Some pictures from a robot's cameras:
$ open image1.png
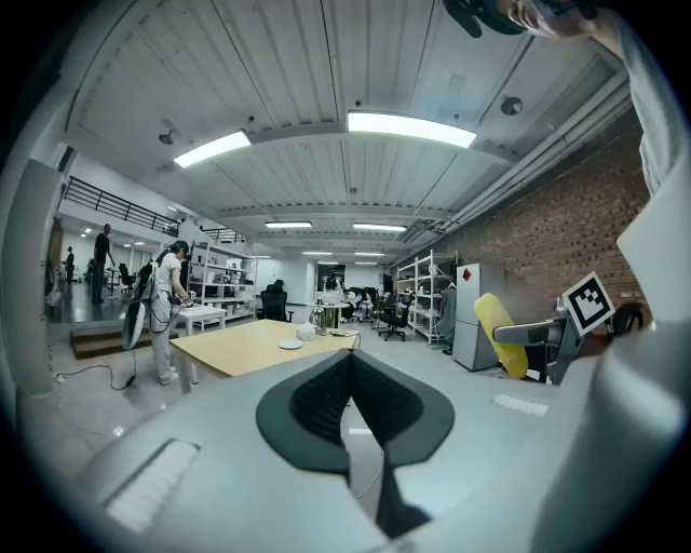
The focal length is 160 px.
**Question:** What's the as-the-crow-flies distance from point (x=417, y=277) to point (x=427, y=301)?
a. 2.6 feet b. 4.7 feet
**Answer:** a

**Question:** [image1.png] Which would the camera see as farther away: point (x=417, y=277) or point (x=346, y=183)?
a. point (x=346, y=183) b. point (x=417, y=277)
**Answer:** b

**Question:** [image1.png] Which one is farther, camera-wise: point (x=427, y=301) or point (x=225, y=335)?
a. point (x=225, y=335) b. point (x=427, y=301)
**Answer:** b

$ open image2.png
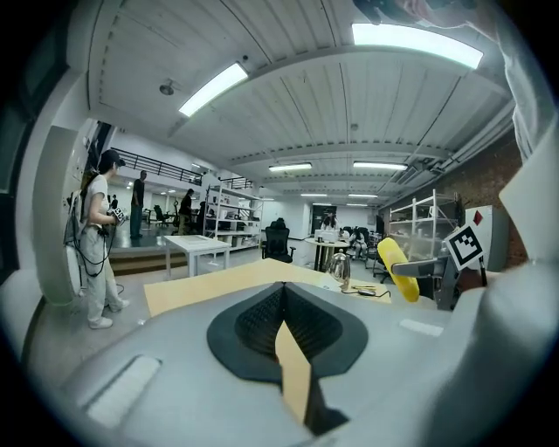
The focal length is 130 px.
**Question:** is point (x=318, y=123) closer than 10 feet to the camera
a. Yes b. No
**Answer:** a

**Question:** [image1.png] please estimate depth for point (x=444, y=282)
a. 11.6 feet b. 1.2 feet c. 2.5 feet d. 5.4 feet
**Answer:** a

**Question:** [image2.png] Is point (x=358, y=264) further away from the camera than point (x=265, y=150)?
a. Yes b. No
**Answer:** a

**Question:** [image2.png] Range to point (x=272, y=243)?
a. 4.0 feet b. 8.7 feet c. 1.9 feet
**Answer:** b

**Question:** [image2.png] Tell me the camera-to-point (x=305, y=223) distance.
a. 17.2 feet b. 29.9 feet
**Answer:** a

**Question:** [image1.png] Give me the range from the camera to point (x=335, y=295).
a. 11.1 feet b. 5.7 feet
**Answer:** a

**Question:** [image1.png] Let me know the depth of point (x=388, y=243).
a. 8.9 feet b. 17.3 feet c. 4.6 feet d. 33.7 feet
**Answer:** b

